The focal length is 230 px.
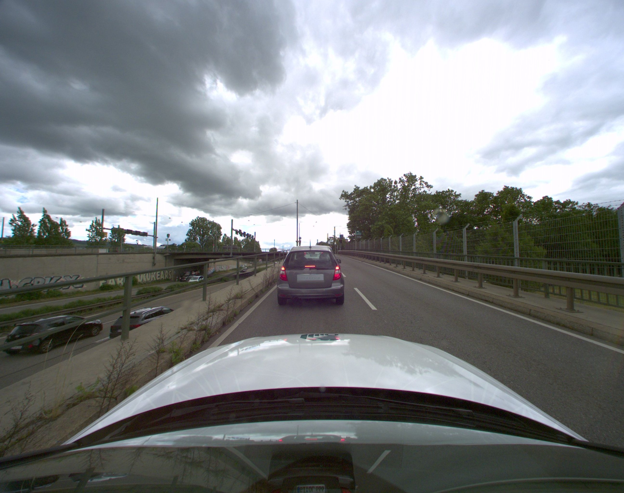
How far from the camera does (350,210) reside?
43.9 meters

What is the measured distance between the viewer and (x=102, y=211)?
57152 mm

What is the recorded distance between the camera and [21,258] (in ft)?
89.2

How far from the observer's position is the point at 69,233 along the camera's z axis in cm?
4293

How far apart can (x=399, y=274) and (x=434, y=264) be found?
2.52m

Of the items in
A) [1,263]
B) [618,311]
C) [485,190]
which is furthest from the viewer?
[485,190]

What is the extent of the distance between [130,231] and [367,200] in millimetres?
66887

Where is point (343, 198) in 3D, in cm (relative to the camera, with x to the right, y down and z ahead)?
(514, -859, 4403)

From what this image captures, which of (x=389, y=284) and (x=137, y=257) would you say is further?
(x=137, y=257)

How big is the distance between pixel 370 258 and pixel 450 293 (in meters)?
17.4

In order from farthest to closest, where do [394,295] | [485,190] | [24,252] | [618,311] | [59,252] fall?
[485,190] → [59,252] → [24,252] → [618,311] → [394,295]

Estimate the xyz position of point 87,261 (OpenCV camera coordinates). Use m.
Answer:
(-34.54, 2.42, 35.29)

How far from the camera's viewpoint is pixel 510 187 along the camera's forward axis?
58628mm

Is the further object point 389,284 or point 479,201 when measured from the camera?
point 479,201

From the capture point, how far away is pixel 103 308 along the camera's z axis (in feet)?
69.6

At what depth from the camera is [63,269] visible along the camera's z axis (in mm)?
31815

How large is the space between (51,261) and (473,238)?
4571cm

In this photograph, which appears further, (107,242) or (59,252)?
(107,242)

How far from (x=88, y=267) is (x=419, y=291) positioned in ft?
154

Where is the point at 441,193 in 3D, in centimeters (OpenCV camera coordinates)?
(3110, -1265, 5799)

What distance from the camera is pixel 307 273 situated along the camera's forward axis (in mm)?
5764

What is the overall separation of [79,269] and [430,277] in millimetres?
45984

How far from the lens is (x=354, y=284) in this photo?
9.35 meters
